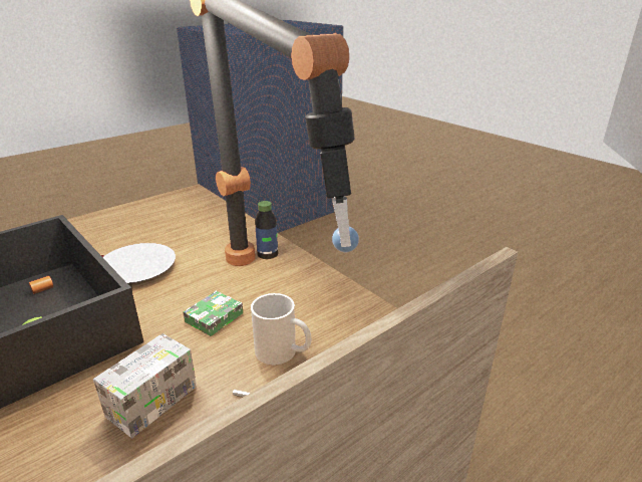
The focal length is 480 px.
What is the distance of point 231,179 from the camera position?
39.26 inches

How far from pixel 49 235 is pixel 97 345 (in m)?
0.373

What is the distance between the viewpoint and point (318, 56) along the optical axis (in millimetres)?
593

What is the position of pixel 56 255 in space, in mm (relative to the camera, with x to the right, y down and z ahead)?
(-592, 33, 1070)

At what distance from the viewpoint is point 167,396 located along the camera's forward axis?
720 millimetres

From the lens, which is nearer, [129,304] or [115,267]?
[129,304]

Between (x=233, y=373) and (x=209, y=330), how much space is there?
0.361 feet

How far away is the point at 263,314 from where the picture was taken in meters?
0.842

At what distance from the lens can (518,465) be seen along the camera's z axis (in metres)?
1.675

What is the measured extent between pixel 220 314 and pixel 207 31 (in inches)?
20.70

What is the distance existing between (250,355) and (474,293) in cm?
39.8

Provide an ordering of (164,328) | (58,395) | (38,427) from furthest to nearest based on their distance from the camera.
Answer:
1. (164,328)
2. (58,395)
3. (38,427)

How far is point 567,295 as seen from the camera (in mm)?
2565

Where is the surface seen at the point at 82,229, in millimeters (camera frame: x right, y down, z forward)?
(-626, -30, 1256)

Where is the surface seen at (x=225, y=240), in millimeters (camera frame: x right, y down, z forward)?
(-241, -1, 1201)

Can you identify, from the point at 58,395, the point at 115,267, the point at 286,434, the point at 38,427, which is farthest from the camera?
the point at 115,267

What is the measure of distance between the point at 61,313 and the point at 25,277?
383 millimetres

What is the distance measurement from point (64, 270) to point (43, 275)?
0.042 meters

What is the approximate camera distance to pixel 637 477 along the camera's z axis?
1.634m

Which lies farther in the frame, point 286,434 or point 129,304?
point 129,304

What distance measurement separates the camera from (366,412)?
0.598 meters

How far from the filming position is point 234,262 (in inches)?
42.76
